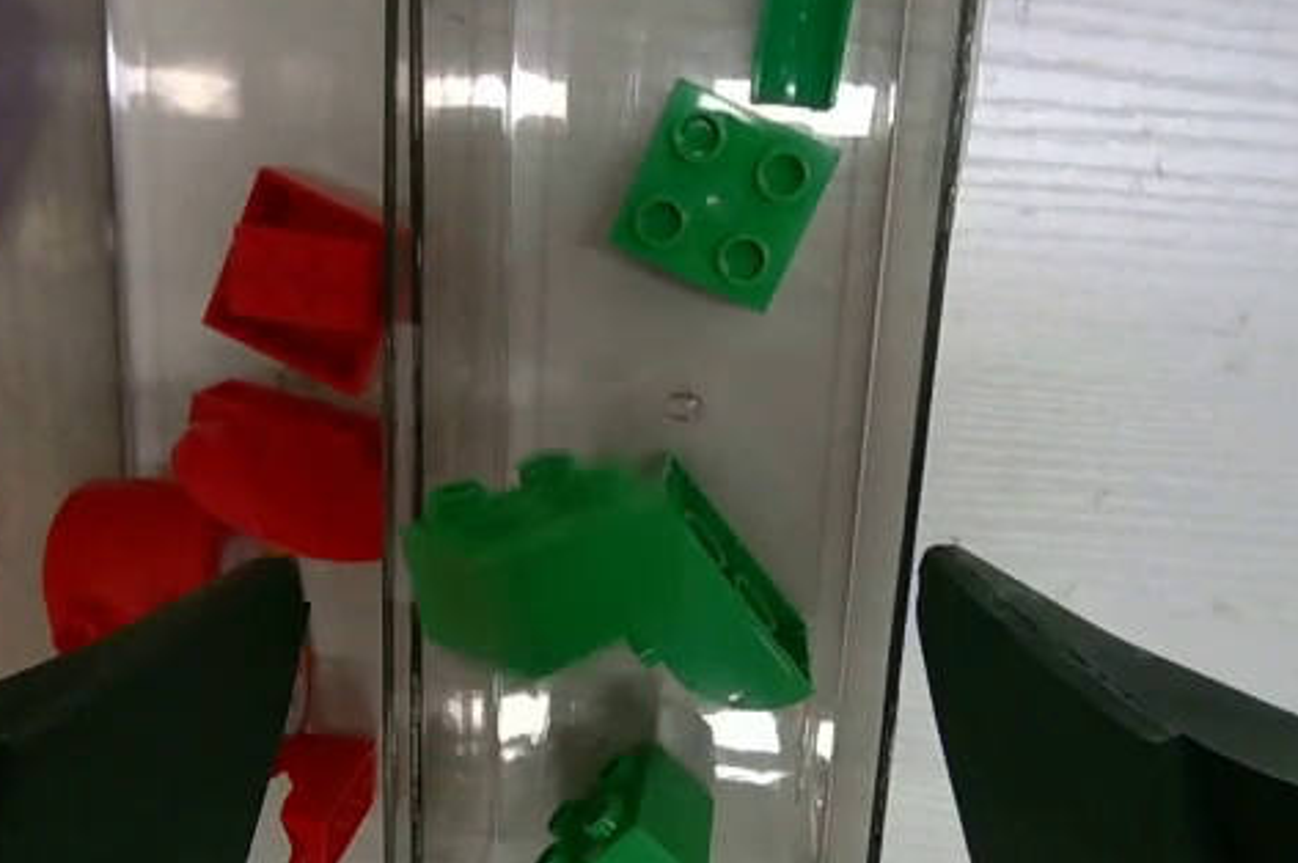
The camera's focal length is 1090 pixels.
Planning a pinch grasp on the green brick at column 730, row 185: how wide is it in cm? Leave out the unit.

3.0

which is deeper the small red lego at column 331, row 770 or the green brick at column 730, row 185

small red lego

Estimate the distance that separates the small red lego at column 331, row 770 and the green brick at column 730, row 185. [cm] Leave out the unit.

14.7

